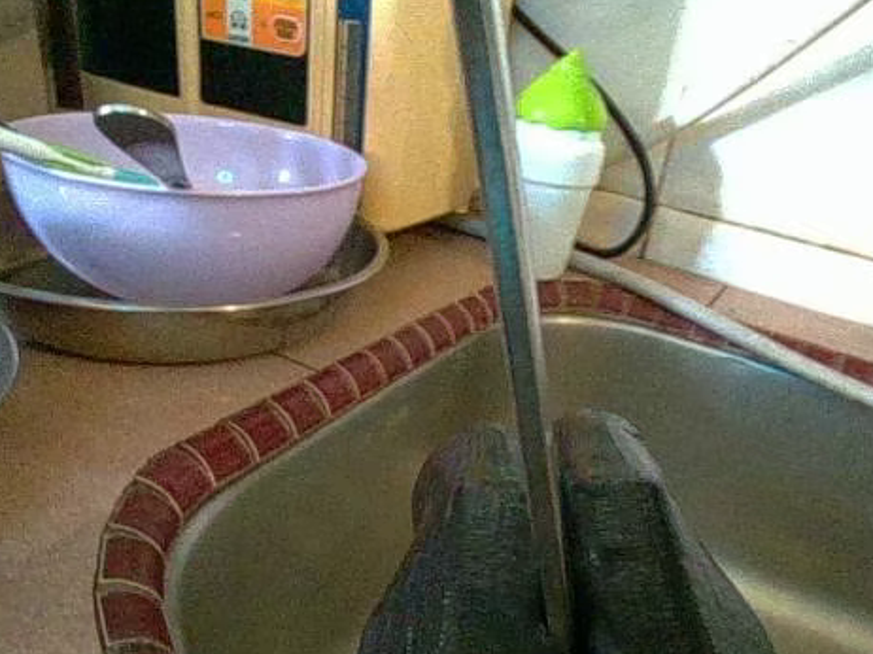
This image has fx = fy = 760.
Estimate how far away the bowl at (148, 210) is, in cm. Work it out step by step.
Real span ~ 12.1 cm
Edge pixels: (19, 210), (354, 210)
Span in pixels = 354 - 19 = 335 px
Depth = focal length * real span / span in pixels = 760 * 12.1 / 335 = 27.5 cm
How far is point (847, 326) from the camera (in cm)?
43.7
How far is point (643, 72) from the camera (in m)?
0.454
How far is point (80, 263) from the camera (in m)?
0.271
